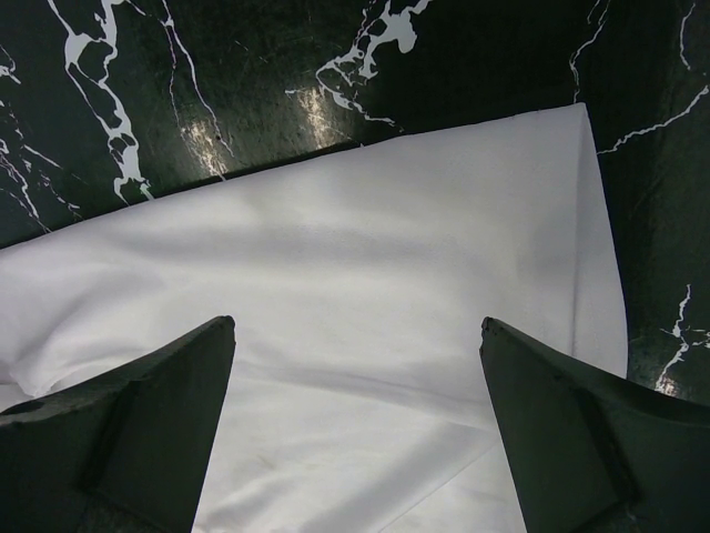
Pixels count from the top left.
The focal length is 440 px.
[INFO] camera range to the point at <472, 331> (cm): 19.1
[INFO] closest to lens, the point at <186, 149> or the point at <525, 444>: point at <525, 444>
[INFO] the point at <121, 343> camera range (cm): 27.4
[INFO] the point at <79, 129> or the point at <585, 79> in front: point at <585, 79>
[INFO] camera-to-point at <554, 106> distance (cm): 12.9
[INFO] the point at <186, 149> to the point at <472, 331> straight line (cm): 14.2
